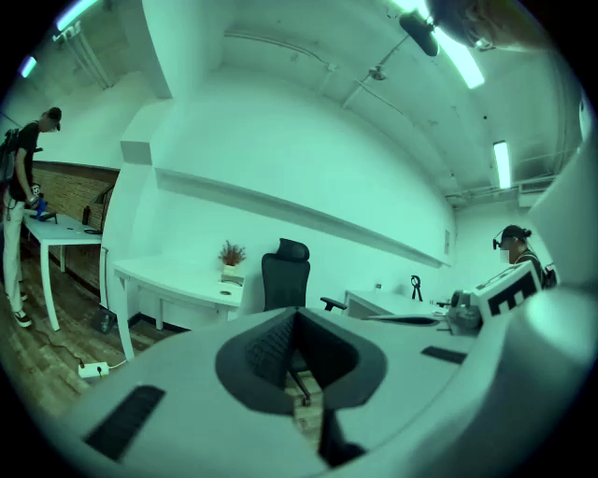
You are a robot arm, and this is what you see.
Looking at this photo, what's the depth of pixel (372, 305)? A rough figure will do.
1103 millimetres.

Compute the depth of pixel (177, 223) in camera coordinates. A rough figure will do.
995 millimetres.

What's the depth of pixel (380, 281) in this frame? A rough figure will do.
1681 millimetres.

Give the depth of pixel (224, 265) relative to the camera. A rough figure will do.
1023 millimetres.

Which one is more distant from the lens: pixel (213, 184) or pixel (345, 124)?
Pixel (345, 124).

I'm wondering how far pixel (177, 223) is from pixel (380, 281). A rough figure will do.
2345 millimetres.

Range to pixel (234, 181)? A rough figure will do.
1015 millimetres.

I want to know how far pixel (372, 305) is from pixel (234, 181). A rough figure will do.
1573 millimetres.

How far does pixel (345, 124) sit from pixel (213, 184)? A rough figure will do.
1635 millimetres.

